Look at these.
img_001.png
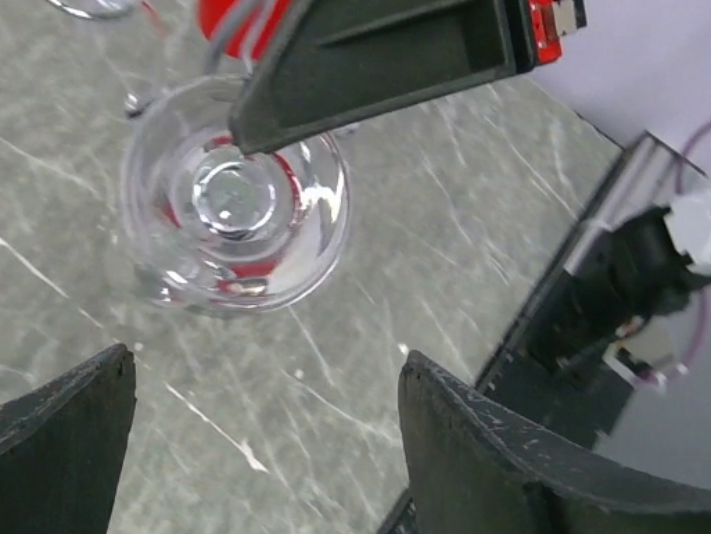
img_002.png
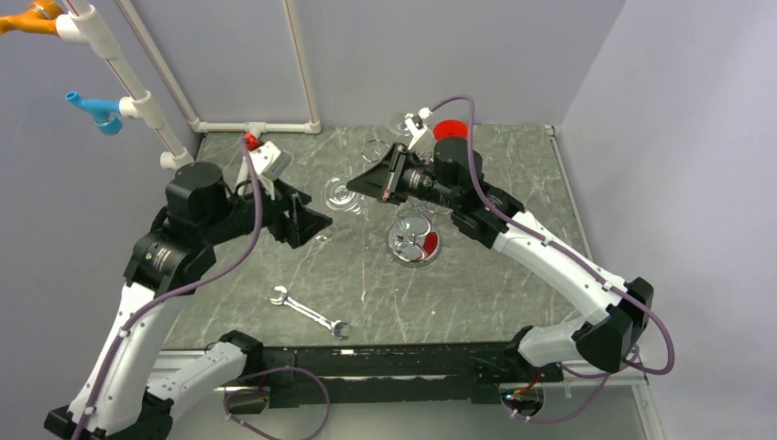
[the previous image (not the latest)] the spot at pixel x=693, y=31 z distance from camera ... 28.1 in
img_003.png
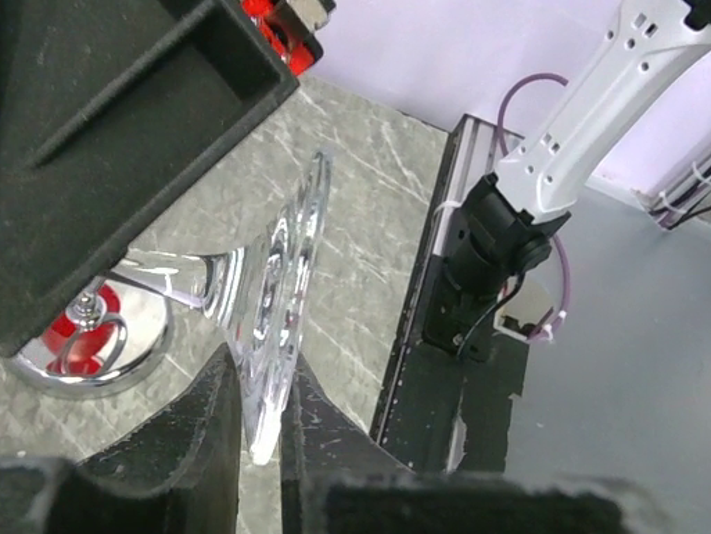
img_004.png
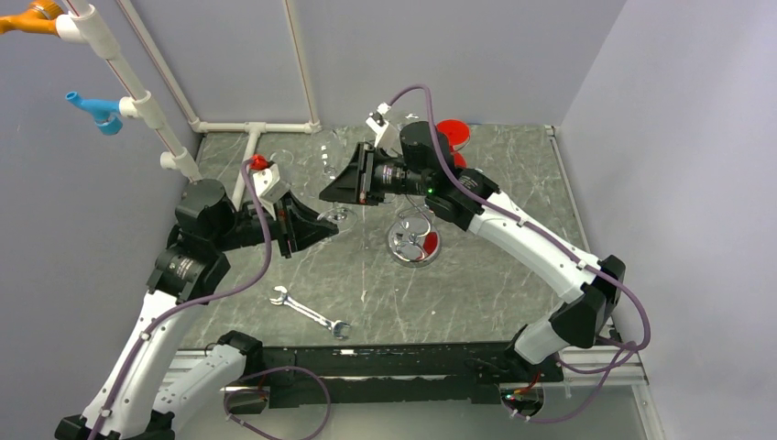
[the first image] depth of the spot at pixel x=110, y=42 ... 24.8 in
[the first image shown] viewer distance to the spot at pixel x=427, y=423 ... 4.7 in
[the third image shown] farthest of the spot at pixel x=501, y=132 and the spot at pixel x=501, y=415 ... The spot at pixel x=501, y=132
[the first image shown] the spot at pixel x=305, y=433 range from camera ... 20.1 in
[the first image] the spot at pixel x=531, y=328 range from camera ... 24.8 in
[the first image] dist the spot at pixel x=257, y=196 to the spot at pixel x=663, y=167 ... 30.1 in
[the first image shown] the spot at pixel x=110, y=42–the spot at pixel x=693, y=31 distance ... 25.4 in
